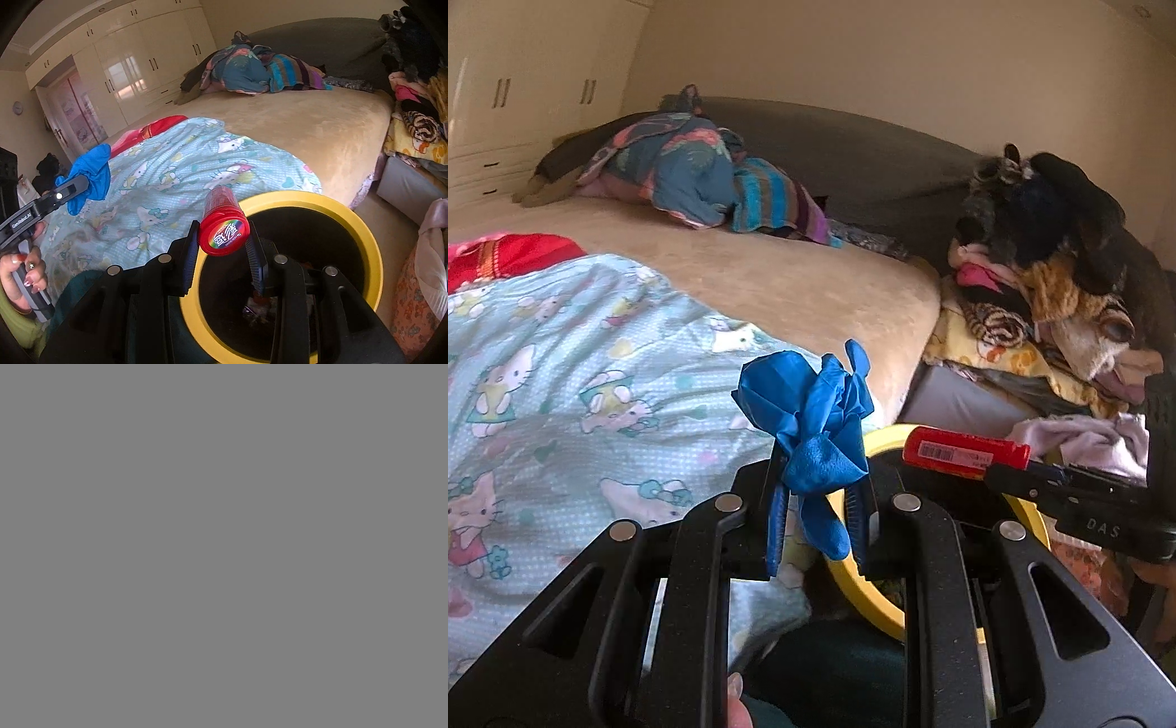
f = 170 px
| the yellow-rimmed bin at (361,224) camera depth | 17.9 centimeters |
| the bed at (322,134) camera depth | 43.0 centimeters |
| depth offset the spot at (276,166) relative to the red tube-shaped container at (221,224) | 25.9 centimeters |
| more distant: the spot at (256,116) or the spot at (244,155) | the spot at (256,116) |
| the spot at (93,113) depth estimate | 255.6 centimeters |
